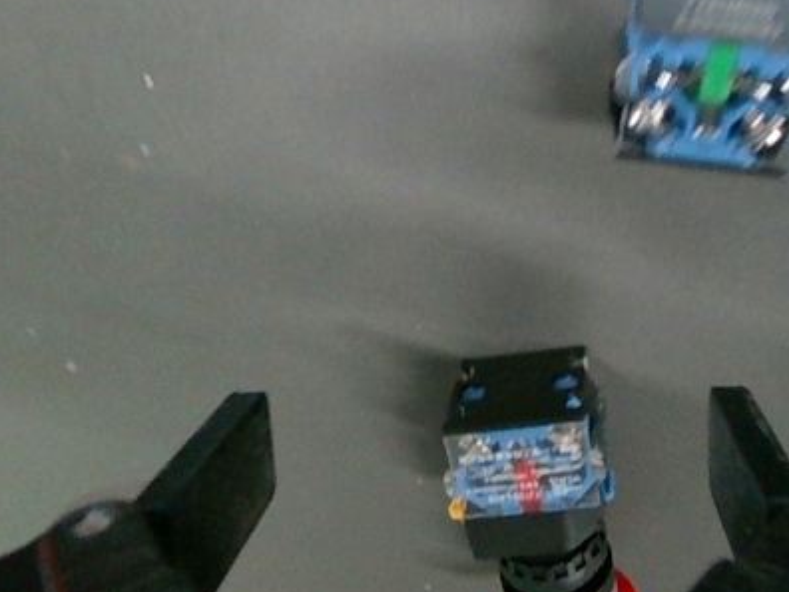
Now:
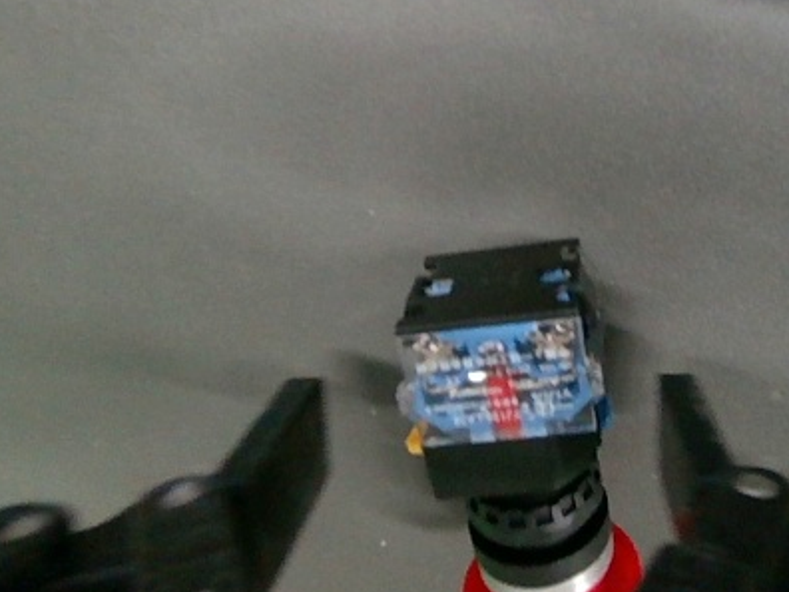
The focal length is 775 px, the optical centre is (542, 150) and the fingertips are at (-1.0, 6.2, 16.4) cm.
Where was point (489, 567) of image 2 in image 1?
out of view
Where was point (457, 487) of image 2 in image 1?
[491, 549]
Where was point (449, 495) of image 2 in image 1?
[485, 556]
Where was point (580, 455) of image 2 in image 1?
[589, 523]
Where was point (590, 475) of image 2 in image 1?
[597, 536]
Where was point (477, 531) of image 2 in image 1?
[507, 582]
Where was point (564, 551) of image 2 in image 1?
out of view
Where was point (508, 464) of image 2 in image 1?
[532, 531]
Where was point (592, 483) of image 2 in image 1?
[599, 542]
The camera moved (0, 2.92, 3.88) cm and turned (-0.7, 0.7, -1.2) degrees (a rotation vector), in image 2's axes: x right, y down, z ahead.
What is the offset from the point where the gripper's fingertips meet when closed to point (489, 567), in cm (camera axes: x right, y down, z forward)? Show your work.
In image 1: out of view, so can't triangulate
Estimated depth ≈ 15.5 cm
Right of the camera = (x - centre x) * depth / focal length = (489 - 542) * 15.5 / 775 = -1.1 cm
Down from the camera = (y - centre y) * depth / focal length = (567 - 150) * 15.5 / 775 = 8.3 cm
From the fingertips = (right, down, depth) - fingertips = (-1.1, 8.3, 15.5) - (-1.0, 6.2, 16.4) = (-0.1, 2.1, -0.9) cm
Would closing now pinch that exact spot? no
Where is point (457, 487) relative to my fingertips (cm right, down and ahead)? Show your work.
In image 1: (491, 549)
Lens distortion: small
With the camera's turn undone = (491, 549) rotated by (0.7, -0.7, 1.2) degrees = (474, 536)
Parallax in y = 536 - 487 = 49 px
Pixels from centre = 536 - 150 = 386 px
Depth = (focal length * move down - pixels from centre * move ahead) / parallax = (775 * 2.92 - 386 * 3.88) / 49 = (2263 - 1497.68) / 49 = 765.32 / 49 = 15.6 cm
Right of the camera = (x - centre x) * depth / focal length = (457 - 542) * 15.6 / 775 = -1.7 cm
Down from the camera = (y - centre y) * depth / focal length = (487 - 150) * 15.6 / 775 = 6.8 cm
From the fingertips = (right, down, depth) - fingertips = (-1.7, 6.8, 15.6) - (-1.0, 6.2, 16.4) = (-0.7, 0.6, -0.8) cm
Would closing now pinch that exact spot? yes
